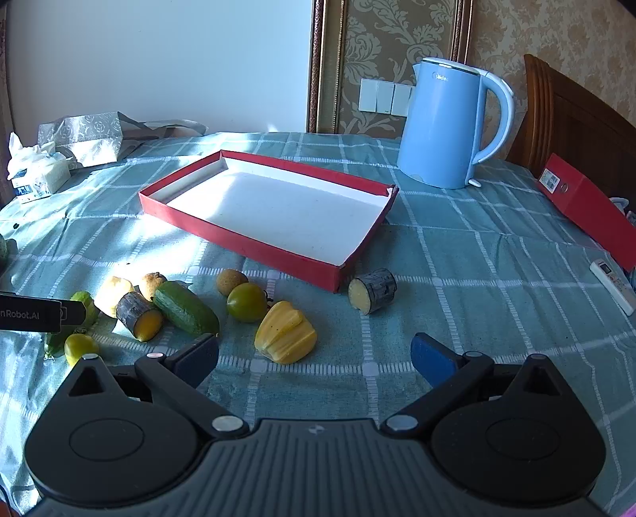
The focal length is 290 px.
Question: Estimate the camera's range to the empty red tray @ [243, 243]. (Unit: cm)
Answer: Approx. 30.2 cm

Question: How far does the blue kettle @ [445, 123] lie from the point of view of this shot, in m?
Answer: Approx. 0.436 m

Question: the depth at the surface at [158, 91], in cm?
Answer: Approx. 67.6 cm

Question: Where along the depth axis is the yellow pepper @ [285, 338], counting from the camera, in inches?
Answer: Approx. 8.9 in

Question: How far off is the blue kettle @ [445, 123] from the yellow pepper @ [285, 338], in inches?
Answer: Approx. 17.4 in

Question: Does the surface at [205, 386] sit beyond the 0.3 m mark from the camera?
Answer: No

